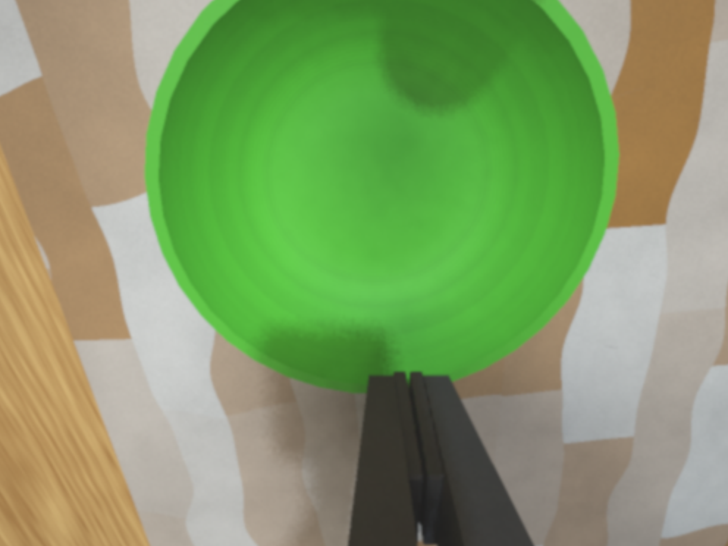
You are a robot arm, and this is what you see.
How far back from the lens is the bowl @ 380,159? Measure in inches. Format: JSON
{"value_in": 5.3}
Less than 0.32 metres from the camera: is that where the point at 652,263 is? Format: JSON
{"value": true}
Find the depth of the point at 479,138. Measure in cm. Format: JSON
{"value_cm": 13.3}
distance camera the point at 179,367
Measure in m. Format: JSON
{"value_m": 0.165}
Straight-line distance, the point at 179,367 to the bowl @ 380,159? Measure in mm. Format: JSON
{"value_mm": 93}
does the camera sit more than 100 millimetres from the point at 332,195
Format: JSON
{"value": true}
